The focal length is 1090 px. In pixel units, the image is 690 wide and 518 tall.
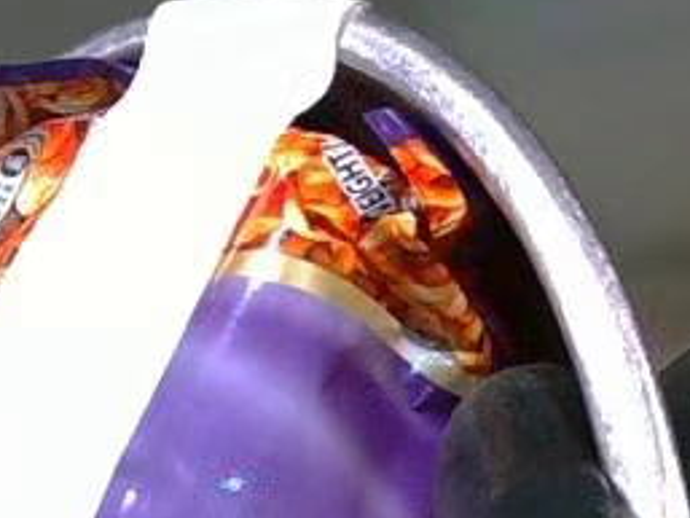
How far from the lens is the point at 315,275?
3.97 inches

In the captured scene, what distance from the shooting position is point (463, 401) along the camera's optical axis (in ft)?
0.337

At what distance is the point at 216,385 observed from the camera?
0.318ft

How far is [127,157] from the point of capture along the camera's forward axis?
10.8cm

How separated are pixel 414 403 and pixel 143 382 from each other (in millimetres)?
25

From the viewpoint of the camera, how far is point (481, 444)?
8.6cm

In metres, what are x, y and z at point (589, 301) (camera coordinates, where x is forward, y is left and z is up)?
(0.083, -0.019, -0.003)

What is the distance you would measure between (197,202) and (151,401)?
0.061 ft

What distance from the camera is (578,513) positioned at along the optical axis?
67mm

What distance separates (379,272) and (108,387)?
0.026 m

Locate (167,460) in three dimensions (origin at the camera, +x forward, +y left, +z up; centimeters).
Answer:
(9.6, 1.5, -1.8)

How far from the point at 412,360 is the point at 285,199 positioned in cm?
1.9

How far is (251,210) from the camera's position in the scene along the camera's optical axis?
0.102 metres

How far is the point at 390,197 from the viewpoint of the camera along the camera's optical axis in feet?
0.342

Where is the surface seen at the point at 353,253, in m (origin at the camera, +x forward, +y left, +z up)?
(0.103, -0.001, 0.000)

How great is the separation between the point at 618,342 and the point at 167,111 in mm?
51

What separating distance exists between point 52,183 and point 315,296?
0.102 ft

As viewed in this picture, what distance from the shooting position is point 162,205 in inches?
4.09
